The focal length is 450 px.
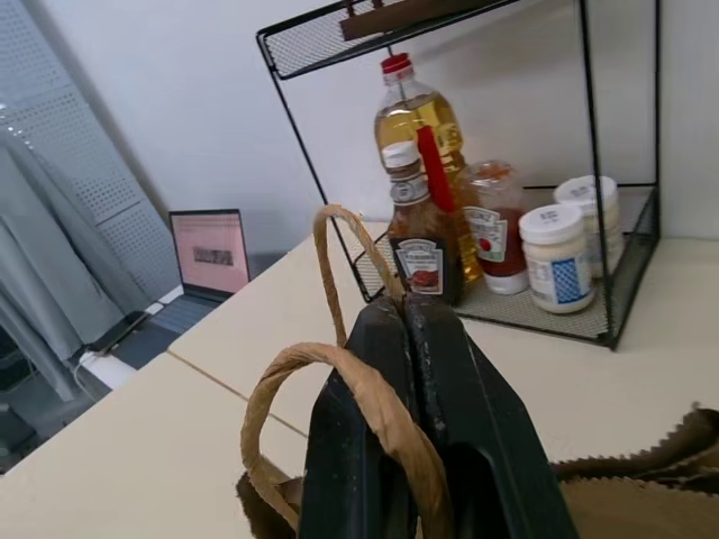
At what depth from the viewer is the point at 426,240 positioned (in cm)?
50.7

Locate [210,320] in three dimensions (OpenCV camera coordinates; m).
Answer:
(-0.244, 0.089, 0.759)

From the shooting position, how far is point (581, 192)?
462 millimetres

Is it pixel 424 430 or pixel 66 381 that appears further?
pixel 66 381

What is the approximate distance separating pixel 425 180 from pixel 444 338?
1.447 feet

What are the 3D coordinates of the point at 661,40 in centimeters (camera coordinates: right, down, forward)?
(29.4, -21.8, 42.2)

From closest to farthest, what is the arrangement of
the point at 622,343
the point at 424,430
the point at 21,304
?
the point at 424,430 → the point at 622,343 → the point at 21,304

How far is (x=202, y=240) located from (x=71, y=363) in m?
0.620

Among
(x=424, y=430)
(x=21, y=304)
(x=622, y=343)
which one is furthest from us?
(x=21, y=304)

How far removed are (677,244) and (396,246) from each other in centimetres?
32.4

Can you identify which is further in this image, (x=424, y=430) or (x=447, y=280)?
(x=447, y=280)

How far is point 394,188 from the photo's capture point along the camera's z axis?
49.6cm

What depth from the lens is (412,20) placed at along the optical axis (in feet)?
1.265

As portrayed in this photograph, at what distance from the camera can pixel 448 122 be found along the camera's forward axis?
0.502 metres

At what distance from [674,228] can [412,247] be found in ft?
0.998

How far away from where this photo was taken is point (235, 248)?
1024 millimetres

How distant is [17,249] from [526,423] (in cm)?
154.2

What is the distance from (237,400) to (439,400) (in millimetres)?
530

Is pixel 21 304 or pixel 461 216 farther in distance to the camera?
pixel 21 304

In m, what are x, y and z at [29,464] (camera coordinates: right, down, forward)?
(-0.434, 0.263, 0.590)

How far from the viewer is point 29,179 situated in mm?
1319

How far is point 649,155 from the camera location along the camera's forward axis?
0.482 meters

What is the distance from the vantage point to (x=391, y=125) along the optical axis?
0.503 m
